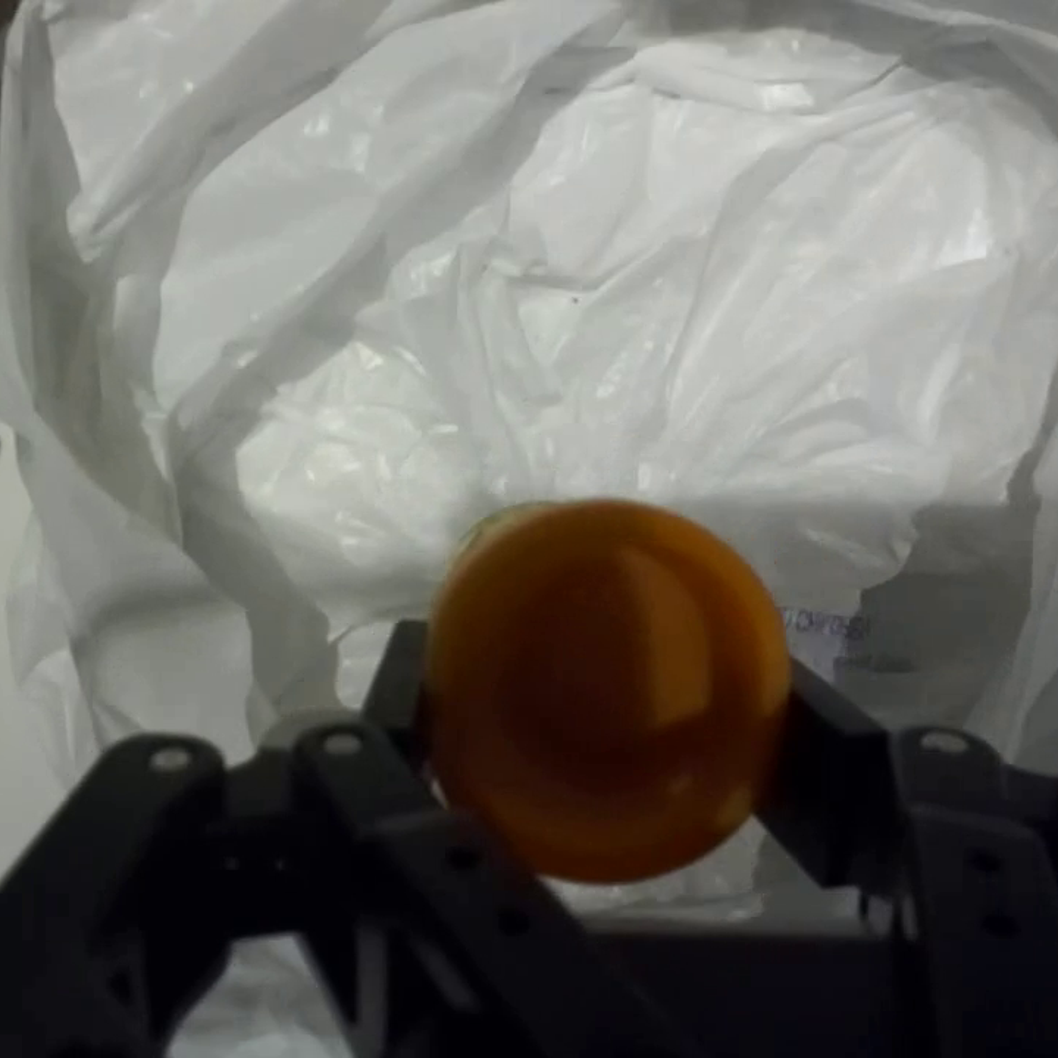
Which side edge, left or right, could the plastic bag at x=822, y=269 reach only after the longer sideways trip?
=> left
Dragging the plastic bag at x=822, y=269 to the left in the image: toward the centre or away from the centre?
=> toward the centre
